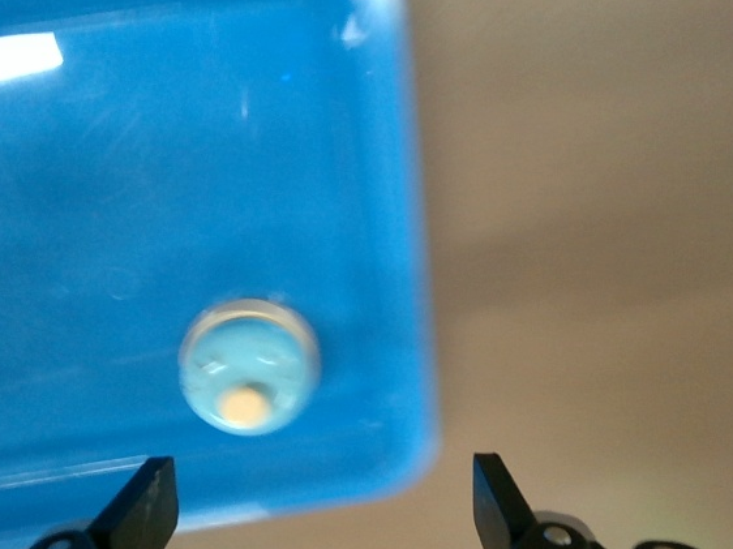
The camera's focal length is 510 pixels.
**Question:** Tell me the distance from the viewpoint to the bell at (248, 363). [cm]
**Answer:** 22.5 centimeters

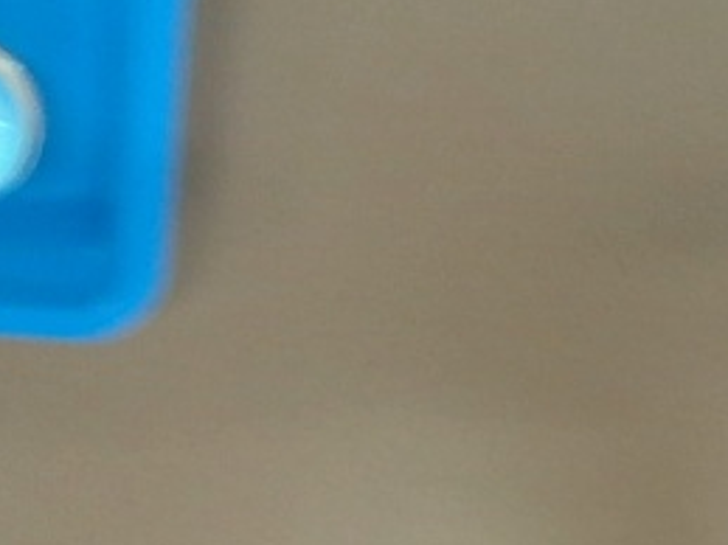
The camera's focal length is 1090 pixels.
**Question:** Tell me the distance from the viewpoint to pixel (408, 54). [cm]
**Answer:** 43.7 centimeters

